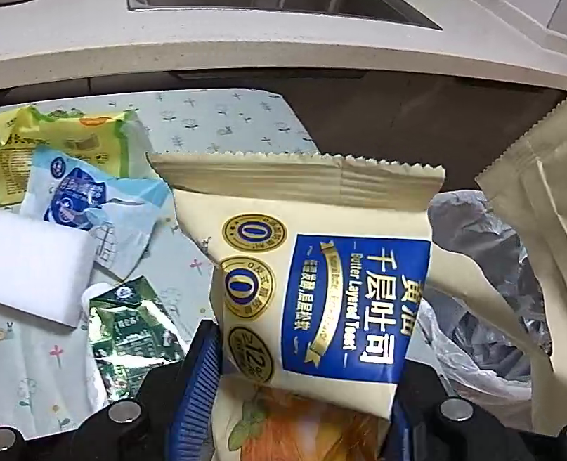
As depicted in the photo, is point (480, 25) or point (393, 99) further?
point (480, 25)

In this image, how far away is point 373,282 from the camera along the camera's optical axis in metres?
0.094

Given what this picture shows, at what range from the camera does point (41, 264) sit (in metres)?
0.277

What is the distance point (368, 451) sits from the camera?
0.326 ft

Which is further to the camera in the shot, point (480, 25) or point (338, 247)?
point (480, 25)

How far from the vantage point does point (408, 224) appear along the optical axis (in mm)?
99

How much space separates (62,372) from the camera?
270mm

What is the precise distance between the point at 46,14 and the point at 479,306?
24.81 inches

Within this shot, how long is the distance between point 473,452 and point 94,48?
52.7cm

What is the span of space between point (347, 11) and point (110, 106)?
703 millimetres

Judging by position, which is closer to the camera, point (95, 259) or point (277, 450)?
point (277, 450)

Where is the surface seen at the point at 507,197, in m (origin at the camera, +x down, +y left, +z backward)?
(-0.014, -0.098, -0.172)

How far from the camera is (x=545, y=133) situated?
0.507 feet

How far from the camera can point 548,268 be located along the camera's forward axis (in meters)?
0.155

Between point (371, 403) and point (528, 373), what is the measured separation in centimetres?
46.9

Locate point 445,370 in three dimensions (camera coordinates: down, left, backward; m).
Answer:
(0.121, -0.137, -0.338)

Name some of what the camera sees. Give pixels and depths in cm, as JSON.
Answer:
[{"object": "white sponge block", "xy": [27, 266], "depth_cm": 27.5}, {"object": "blue label", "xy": [322, 315], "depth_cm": 9.3}, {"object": "pale blue packet", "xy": [90, 203], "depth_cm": 31.9}, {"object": "white kitchen counter", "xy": [161, 41], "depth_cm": 47.8}, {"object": "yellow-green packet", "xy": [8, 167], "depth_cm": 33.5}, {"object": "green foil wrapper", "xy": [133, 336], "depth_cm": 26.6}]

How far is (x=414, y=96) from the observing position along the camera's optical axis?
2.347 feet
